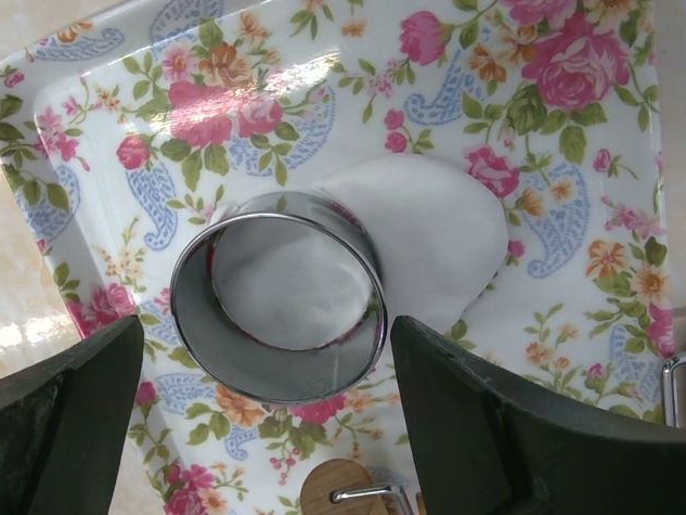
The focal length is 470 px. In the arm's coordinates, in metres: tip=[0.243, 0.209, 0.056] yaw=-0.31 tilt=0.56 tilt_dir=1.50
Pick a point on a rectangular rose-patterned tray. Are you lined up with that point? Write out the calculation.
Rectangular rose-patterned tray: at (579, 108)
Going straight down, the gripper lands at: (278, 297)
Error right in the image ≈ 0.095 m
Error up in the image ≈ 0.068 m
Image right, in the arm's axes = (cos(yaw), sin(yaw)) = (cos(-0.31), sin(-0.31)) = (0.952, -0.305)
Image up, in the arm's axes = (-sin(yaw), cos(yaw)) = (0.305, 0.952)
Move = error right × image right + error up × image up = 0.095 × (0.952, -0.305) + 0.068 × (0.305, 0.952) = (0.111, 0.036) m
Target = tip + move = (0.243, 0.209) + (0.111, 0.036) = (0.354, 0.245) m
Distance to move = √(0.111² + 0.036²) = 0.117 m
Lined up (within 0.02 m)? 0.117 ≥ 0.02, so no
